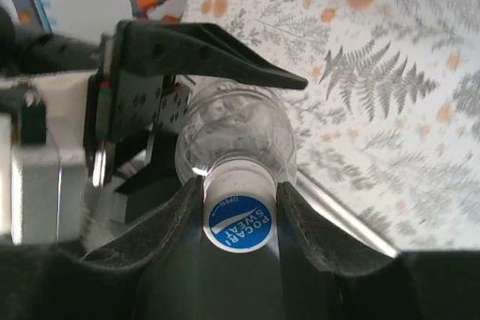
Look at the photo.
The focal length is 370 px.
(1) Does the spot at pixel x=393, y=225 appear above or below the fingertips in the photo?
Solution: below
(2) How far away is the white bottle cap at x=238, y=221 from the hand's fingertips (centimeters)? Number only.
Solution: 1.7
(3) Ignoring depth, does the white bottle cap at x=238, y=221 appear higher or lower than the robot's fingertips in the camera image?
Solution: lower
